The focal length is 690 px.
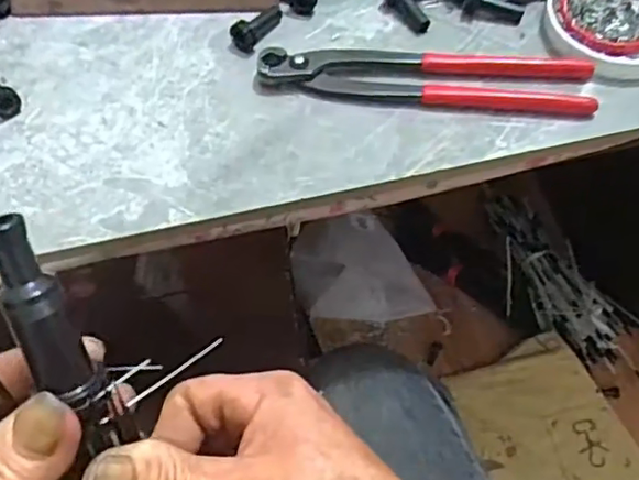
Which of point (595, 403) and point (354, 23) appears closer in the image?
point (354, 23)

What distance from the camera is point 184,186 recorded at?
1.285ft

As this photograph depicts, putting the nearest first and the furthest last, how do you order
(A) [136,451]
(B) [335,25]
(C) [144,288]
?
(A) [136,451] < (B) [335,25] < (C) [144,288]

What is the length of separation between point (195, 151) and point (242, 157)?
0.096 feet

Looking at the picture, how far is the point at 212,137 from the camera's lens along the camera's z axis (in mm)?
411

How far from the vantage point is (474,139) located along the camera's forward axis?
1.319 feet

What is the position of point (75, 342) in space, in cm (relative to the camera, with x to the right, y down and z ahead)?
(-7.8, 3.3, 21.9)

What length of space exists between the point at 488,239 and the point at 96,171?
3.016ft

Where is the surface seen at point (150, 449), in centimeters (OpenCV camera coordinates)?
(-5.7, 7.0, 23.0)

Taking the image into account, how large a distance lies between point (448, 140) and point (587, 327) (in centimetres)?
81.7

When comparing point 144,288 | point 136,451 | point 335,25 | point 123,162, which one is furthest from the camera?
point 144,288

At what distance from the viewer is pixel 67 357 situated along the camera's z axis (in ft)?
0.701

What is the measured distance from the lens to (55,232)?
380 mm

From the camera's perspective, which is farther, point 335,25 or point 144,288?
point 144,288

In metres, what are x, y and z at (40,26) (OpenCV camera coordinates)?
(-0.192, -0.147, 0.471)

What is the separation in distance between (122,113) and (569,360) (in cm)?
90.8

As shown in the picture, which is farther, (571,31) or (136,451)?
(571,31)

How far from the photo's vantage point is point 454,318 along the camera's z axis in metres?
1.195

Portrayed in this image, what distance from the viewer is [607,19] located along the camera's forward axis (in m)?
0.432

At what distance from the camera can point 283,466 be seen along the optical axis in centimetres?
23.0

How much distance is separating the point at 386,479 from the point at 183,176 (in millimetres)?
225

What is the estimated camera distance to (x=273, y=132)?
1.352 ft

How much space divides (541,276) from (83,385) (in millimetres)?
1064
